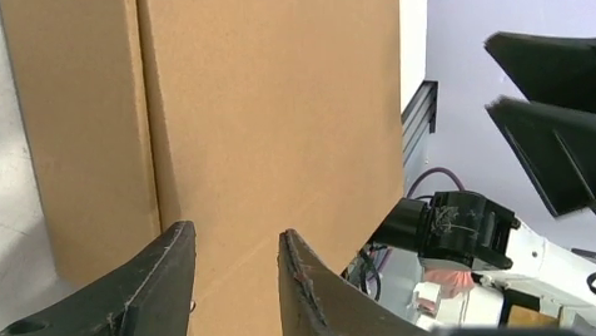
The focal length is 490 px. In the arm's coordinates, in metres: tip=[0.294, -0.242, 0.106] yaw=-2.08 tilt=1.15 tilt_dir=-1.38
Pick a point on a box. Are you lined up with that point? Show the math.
Box: pixel (202, 23)
Spot straight below the gripper: (115, 208)
Gap right in the image ≈ 0.026 m
Gap up in the image ≈ 0.064 m
Image right, in the arm's axes = (cos(yaw), sin(yaw)) = (cos(-2.08), sin(-2.08)) = (-0.487, -0.873)
Image up, in the arm's axes = (-sin(yaw), cos(yaw)) = (0.873, -0.487)
Move = gap right × image right + gap up × image up = 0.026 × (-0.487, -0.873) + 0.064 × (0.873, -0.487) = (0.043, -0.054) m
New position = tip + move = (0.294, -0.242) + (0.043, -0.054) = (0.337, -0.296) m
Distance to move = √(0.043² + (-0.054)²) = 0.069 m
Lined up (within 0.02 m)? 0.069 ≥ 0.02, so no
